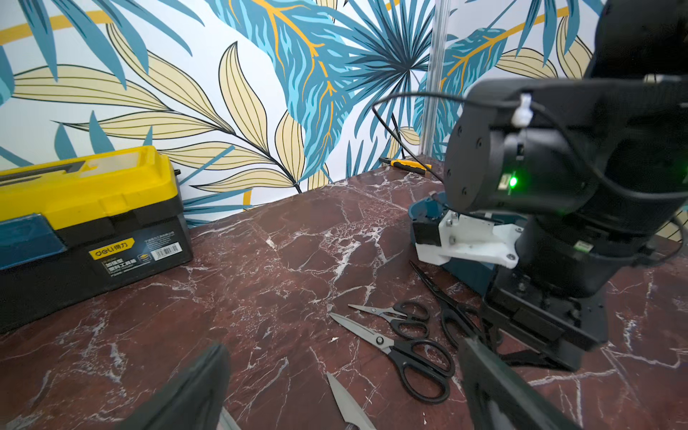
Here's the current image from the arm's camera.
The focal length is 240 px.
How much larger is the depth of the surface at (167, 154) than that of the surface at (143, 282)? Answer: ~8.8 centimetres
How far is it from the surface at (224, 151) over to the surface at (143, 282)? Answer: ~29.8 centimetres
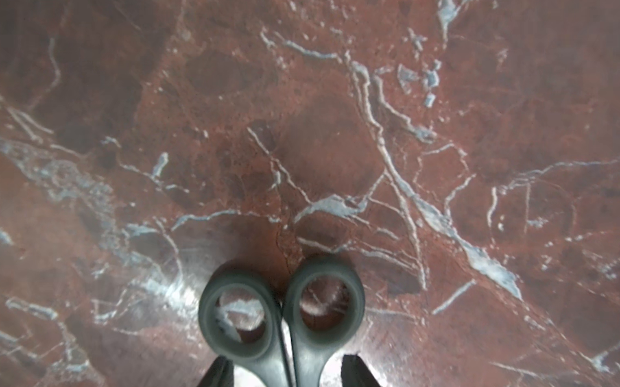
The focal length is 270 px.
How much larger is the depth of the surface at (535, 108) than that of the surface at (151, 25)? Answer: ~2.2 centimetres
How far is it from the surface at (167, 73) over to the surface at (535, 108)? Answer: ~13.5 centimetres
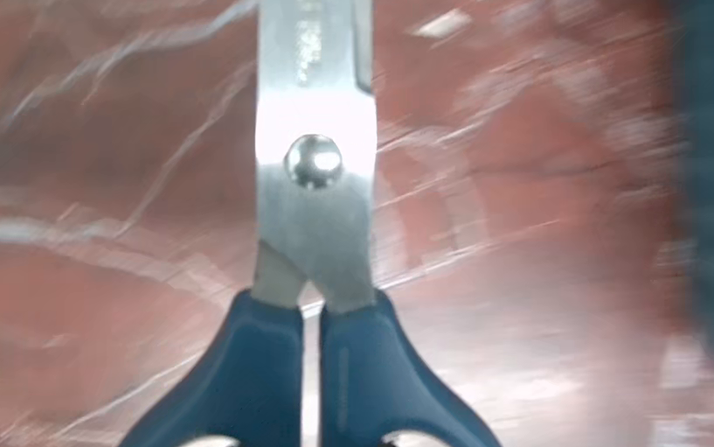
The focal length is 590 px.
How far is it from the surface at (569, 445) over to the surface at (569, 242)? Answer: ~7.1 centimetres
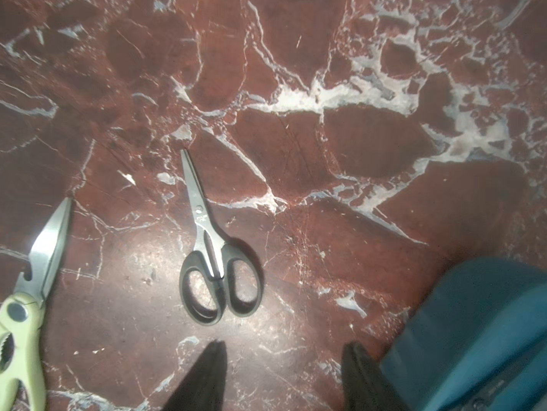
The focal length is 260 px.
How far is it from the surface at (55, 173) over to the surface at (543, 122)? Answer: ~33.4 centimetres
